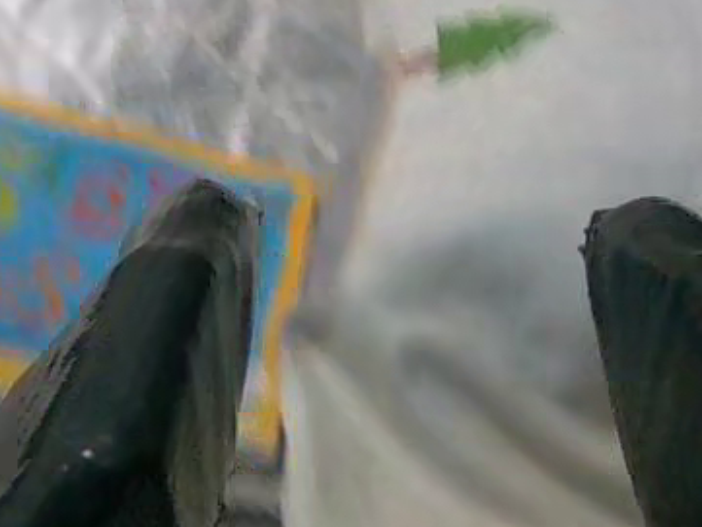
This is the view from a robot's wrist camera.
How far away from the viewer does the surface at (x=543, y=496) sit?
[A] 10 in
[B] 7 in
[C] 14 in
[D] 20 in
A
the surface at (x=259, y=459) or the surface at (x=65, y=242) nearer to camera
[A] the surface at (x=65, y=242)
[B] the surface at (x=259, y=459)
B
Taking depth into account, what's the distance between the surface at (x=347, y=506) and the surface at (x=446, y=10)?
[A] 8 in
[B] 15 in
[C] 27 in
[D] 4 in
A
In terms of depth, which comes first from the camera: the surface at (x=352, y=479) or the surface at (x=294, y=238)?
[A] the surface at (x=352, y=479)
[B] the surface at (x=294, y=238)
A
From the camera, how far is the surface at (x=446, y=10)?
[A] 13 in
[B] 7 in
A
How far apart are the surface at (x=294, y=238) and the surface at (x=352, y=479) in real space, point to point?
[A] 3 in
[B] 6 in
B
